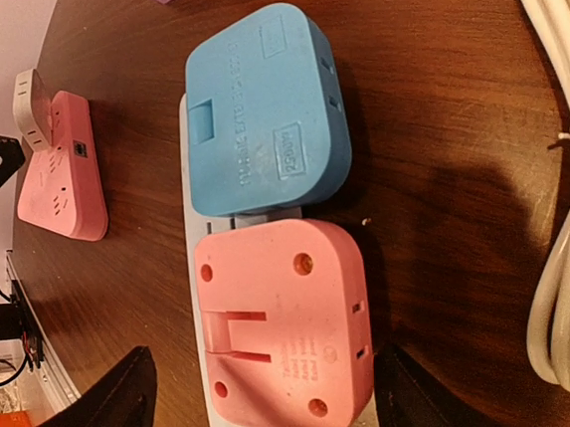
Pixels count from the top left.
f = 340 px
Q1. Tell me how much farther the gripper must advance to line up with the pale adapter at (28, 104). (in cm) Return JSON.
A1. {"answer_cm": 16.0}

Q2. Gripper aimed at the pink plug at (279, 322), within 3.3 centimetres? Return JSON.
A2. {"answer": true}

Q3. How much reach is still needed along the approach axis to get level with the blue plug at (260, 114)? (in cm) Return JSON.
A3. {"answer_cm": 3.4}

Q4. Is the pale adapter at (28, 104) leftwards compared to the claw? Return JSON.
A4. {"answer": true}

